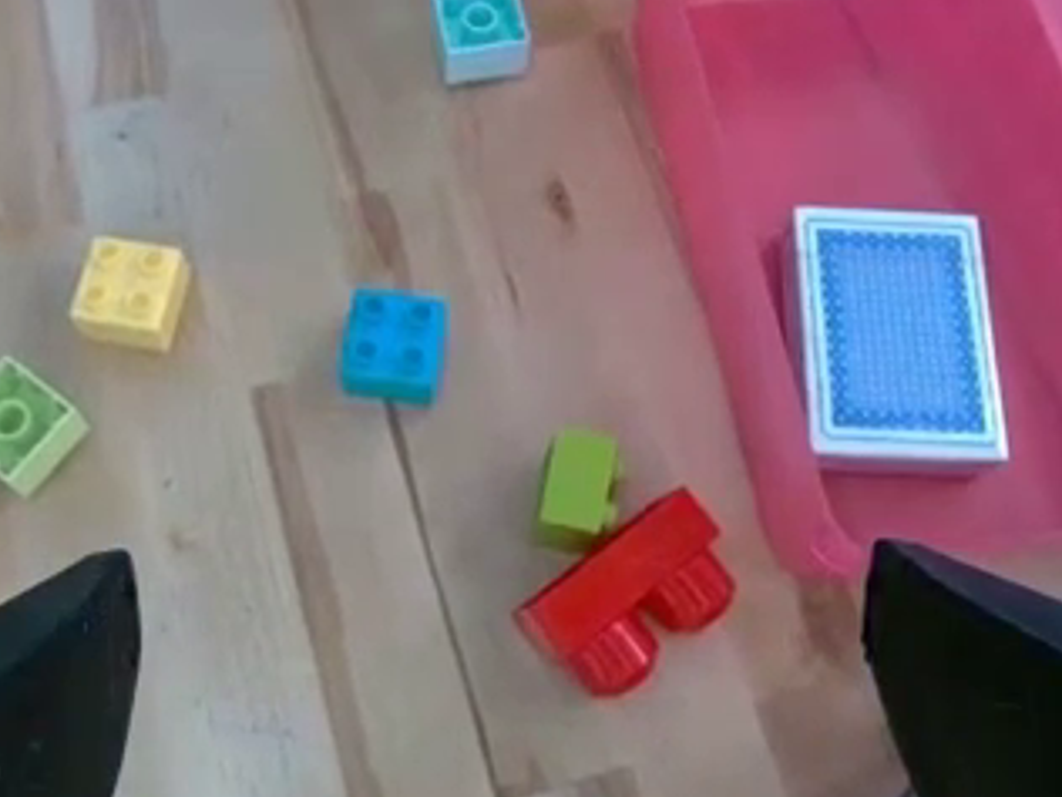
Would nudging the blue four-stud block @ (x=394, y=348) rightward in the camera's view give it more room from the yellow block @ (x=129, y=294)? yes
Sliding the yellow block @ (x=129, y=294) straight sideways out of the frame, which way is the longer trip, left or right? right
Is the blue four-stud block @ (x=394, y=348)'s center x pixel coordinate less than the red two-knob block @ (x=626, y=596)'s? yes
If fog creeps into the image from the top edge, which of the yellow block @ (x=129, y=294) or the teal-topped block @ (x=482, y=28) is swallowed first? the teal-topped block
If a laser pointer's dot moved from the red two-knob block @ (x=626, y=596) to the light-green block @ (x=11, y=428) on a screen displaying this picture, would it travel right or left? left
